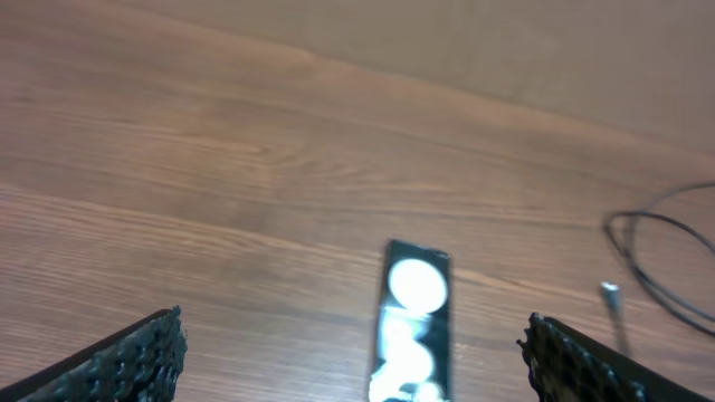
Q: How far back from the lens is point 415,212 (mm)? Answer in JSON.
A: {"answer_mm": 429}
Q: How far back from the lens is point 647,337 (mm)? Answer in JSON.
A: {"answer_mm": 391}
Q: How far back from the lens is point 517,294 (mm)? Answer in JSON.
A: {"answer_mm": 388}
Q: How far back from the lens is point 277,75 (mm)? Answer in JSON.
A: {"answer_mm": 539}
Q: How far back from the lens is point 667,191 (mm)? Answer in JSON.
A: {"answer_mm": 583}
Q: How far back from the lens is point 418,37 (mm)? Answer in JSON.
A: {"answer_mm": 581}
